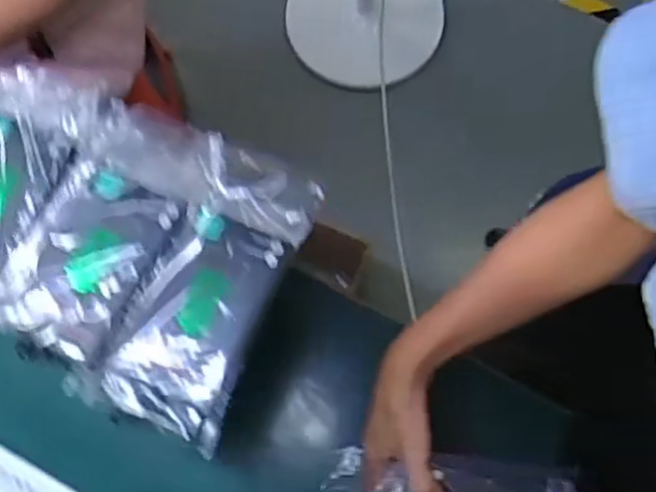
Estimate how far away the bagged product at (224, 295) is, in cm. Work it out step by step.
Edges: (272, 162), (147, 420)
Actual span ≈ 21.0 cm
Span in the image = √((272 − 147)² + (420 − 162)²) = 287 px
Focal length ≈ 700 px
Distance = focal length × actual span / span in the image = 700 × 21.0 / 287 = 51.2 cm
